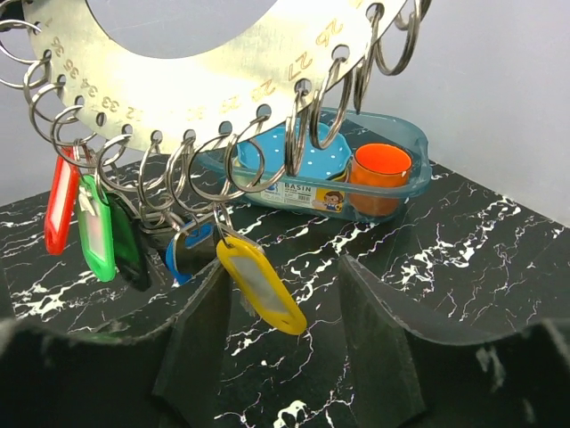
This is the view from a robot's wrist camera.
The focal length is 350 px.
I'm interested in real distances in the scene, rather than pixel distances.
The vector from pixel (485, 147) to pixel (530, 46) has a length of 16 cm.
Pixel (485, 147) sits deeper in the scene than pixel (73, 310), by 19 cm.
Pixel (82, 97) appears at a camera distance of 11 cm.
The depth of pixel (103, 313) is 41 cm.
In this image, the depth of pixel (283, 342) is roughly 39 cm.
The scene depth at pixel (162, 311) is 9 cm.
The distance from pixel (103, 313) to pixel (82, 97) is 37 cm.
